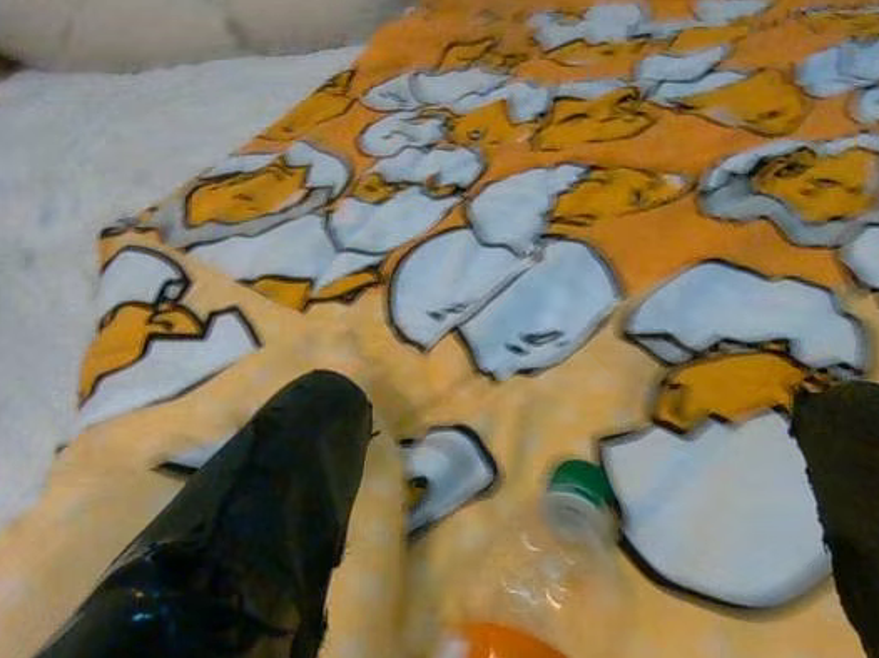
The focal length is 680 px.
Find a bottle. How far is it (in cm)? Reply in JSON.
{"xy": [508, 657], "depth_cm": 20.4}
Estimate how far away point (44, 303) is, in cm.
50.6
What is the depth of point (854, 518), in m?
0.087
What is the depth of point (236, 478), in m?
0.070
